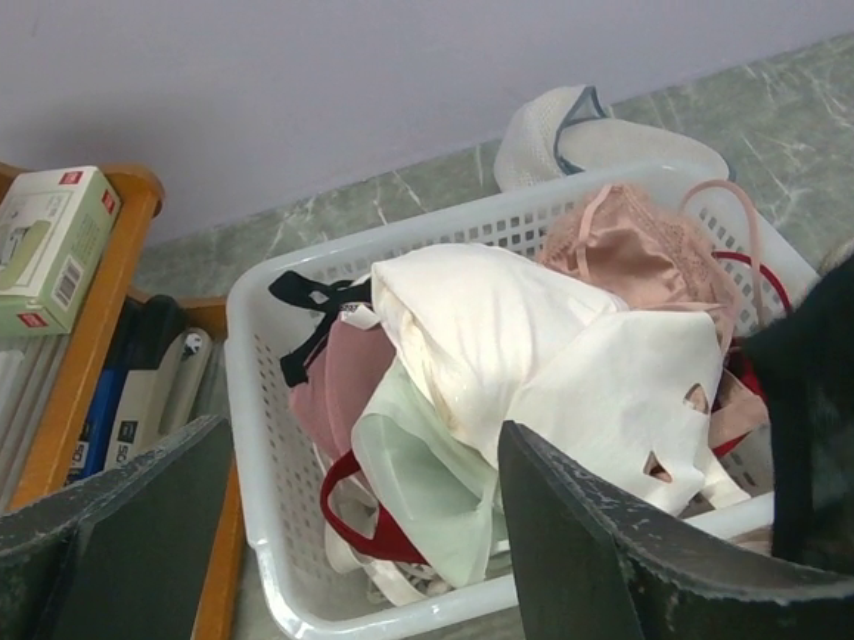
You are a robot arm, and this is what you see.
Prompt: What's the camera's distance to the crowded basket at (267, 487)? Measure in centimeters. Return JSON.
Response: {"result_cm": 34.1}

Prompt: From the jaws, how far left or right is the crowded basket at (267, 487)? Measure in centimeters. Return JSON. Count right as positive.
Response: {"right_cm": -6.0}

